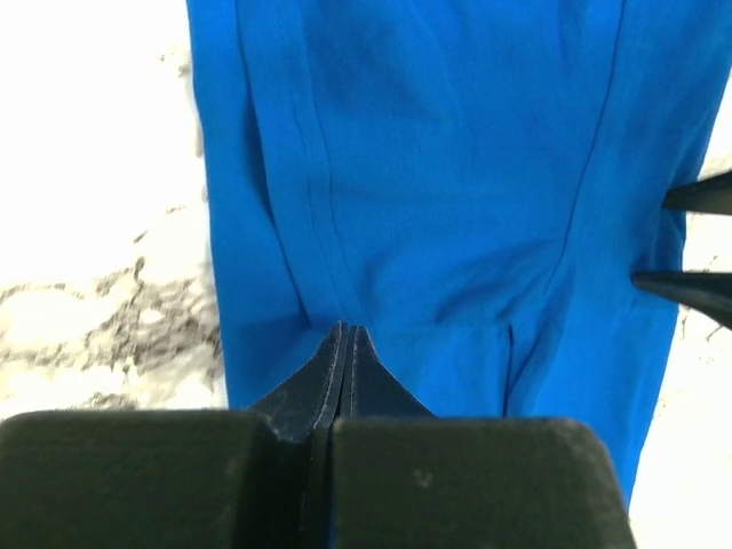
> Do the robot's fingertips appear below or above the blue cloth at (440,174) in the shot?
Below
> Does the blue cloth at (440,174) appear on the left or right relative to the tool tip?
Right
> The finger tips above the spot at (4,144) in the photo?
No
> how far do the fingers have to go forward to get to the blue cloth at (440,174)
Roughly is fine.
Approx. 5 cm
